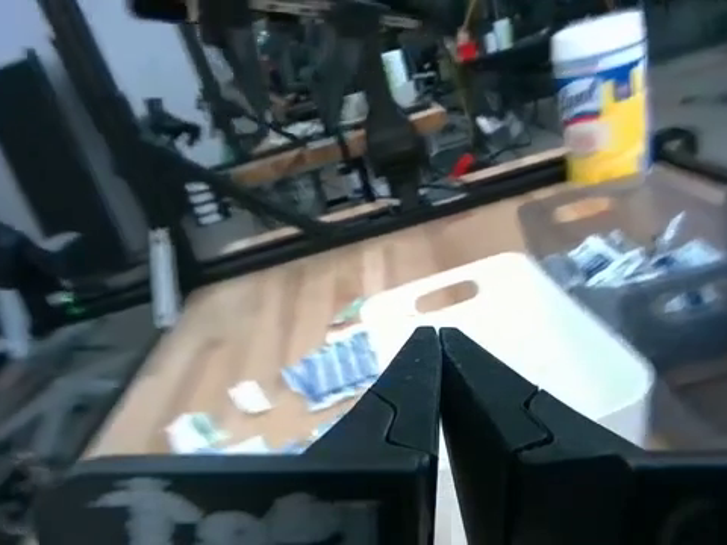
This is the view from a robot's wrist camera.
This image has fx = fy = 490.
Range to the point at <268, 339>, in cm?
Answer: 56.8 cm
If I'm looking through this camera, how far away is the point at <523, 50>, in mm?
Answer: 4009 mm
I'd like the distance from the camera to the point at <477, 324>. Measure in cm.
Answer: 41.4 cm
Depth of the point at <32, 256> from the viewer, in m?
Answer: 0.799 m
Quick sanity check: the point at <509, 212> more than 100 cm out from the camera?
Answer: No
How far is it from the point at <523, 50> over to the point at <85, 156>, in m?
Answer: 3.482 m
